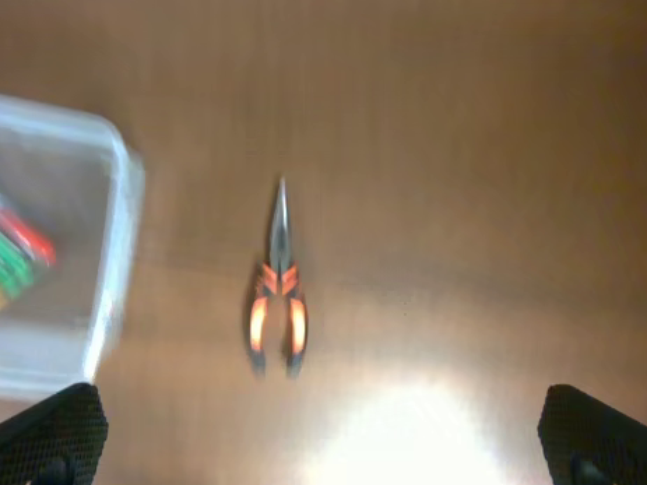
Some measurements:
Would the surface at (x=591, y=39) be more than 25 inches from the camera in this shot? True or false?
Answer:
False
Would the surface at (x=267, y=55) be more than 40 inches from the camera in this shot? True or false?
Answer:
False
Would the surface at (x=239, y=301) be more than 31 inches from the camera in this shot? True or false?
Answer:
False
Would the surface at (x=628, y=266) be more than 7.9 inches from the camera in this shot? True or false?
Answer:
True
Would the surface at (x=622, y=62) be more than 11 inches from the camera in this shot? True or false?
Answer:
True
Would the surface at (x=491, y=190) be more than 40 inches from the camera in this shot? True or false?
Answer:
False
